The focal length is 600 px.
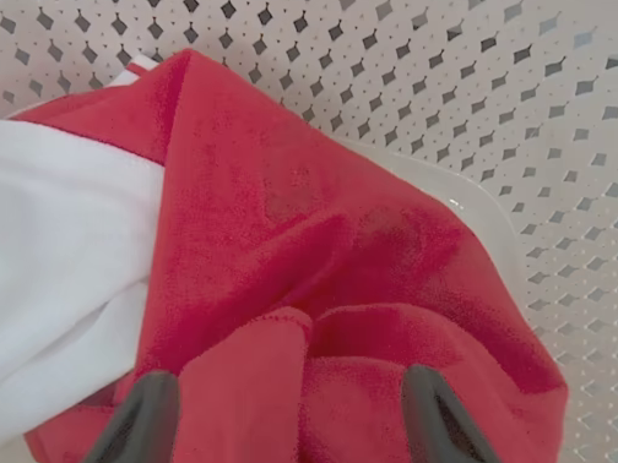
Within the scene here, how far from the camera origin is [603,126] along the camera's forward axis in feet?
0.582

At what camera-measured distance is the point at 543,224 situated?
0.206 meters

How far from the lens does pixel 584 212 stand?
0.624ft

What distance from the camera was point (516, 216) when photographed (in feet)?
0.712

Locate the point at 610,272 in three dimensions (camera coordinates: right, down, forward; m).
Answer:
(0.092, 0.013, 0.181)

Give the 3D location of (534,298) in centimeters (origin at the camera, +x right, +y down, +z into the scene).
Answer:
(7.9, 2.4, 20.9)

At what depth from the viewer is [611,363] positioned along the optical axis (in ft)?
0.578

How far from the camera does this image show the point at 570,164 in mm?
192

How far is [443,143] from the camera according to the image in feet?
0.765

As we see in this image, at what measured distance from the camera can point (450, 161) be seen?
23.8cm

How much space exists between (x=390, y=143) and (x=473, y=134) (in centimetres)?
3.8

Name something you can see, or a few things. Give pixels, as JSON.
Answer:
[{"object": "clothes", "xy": [310, 245]}]
